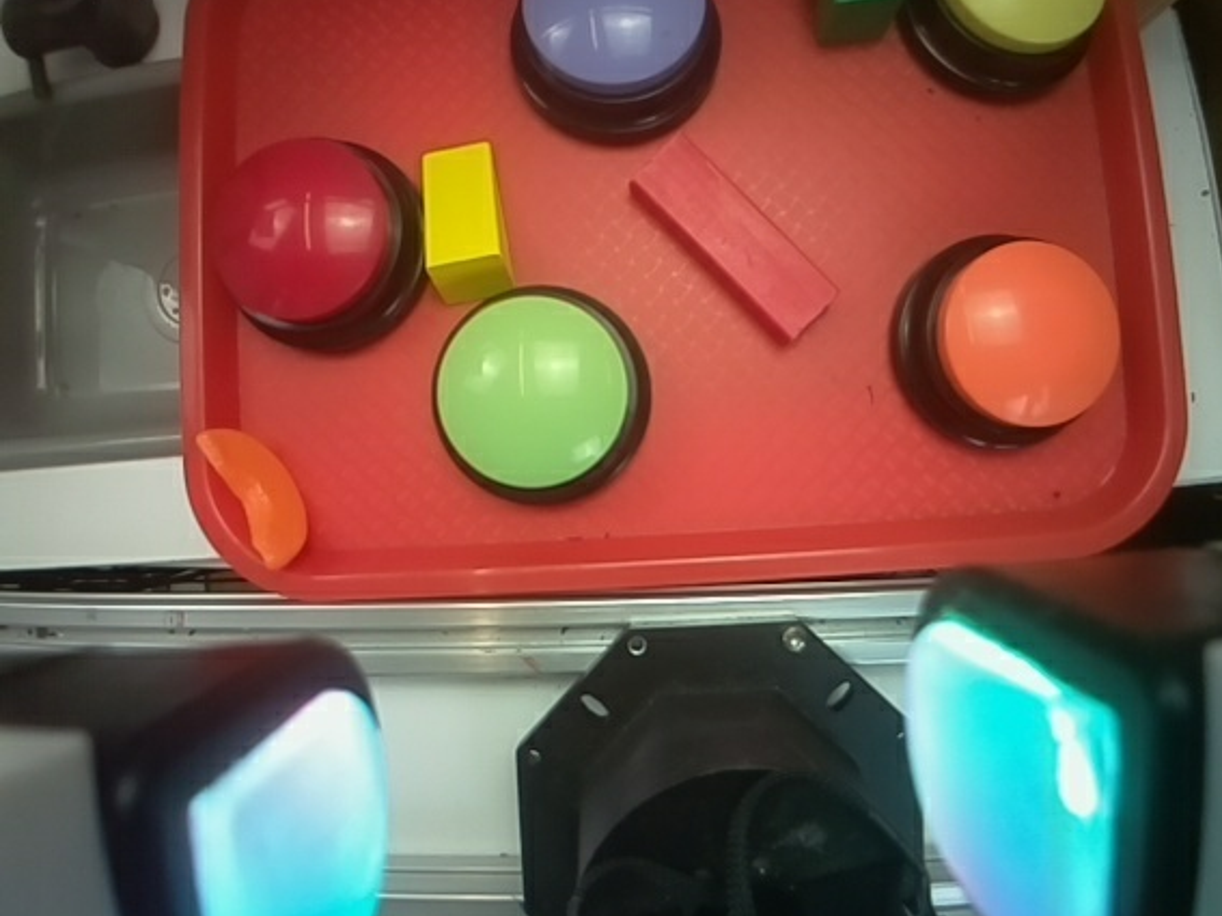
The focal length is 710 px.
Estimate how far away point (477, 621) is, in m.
0.285
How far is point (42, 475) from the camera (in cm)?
29.2
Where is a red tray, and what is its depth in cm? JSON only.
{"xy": [863, 462], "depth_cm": 29.1}
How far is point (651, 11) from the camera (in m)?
0.260
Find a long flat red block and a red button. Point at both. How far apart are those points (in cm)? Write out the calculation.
Long flat red block: pixel (733, 233), depth ≈ 27.7 cm
Red button: pixel (309, 229), depth ≈ 26.0 cm
Difference in the image plane ≈ 16.0 cm
Depth difference = 27.7 - 26.0 = 1.7 cm
Distance = √(difference in the image plane² + depth difference²) = √(16.0² + 1.7²) = 16.1 cm
